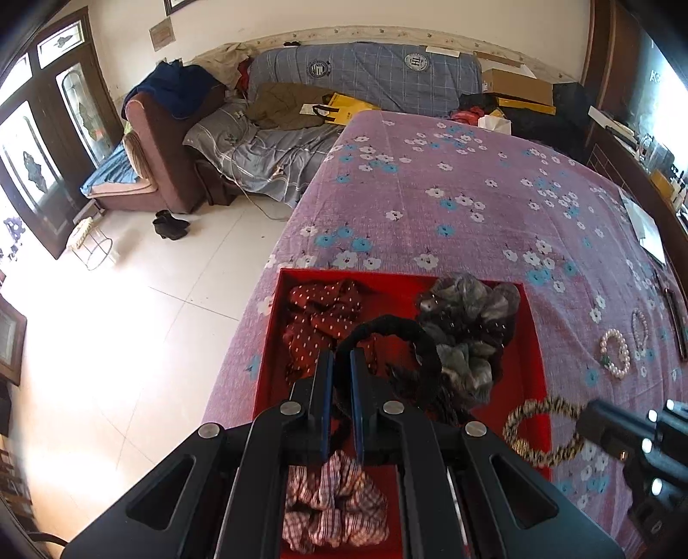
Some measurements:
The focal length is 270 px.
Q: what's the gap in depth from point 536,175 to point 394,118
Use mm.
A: 113
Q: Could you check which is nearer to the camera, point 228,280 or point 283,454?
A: point 283,454
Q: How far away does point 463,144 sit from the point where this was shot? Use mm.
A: 441
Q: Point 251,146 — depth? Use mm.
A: 1174
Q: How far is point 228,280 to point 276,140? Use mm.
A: 757
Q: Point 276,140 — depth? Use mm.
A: 1174
